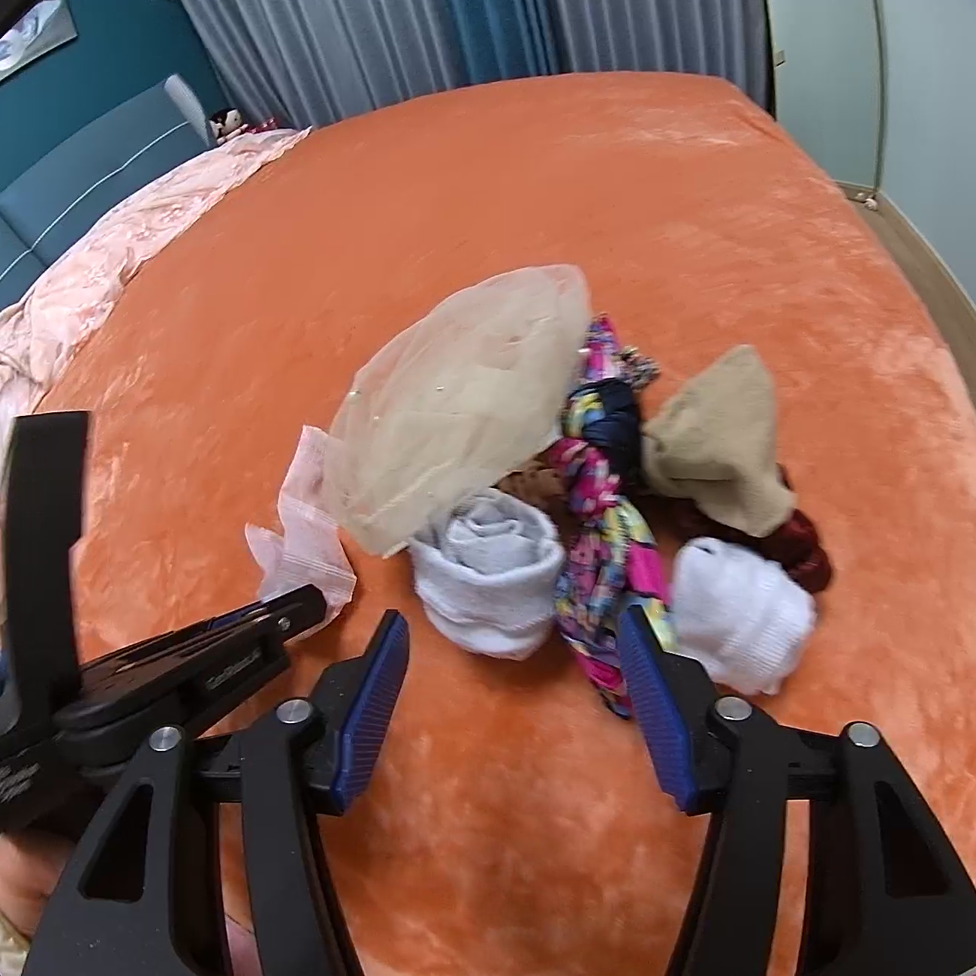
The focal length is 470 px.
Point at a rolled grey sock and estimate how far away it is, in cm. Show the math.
Location: (490, 571)
Opposite edges: (453, 515), (540, 646)
Apparent size = sqrt((540 - 453)^2 + (646 - 515)^2) = 157 px
Physical size: about 5.6 cm
Distance = focal length * physical size / apparent size = 470 * 5.6 / 157 = 16.8 cm
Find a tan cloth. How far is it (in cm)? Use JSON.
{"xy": [723, 444], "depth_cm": 14.3}
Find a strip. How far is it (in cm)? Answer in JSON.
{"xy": [302, 519], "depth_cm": 21.5}
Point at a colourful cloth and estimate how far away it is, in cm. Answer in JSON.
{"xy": [606, 541], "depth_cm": 16.5}
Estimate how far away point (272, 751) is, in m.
0.064
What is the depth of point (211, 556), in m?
0.258
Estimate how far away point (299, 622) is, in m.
0.181
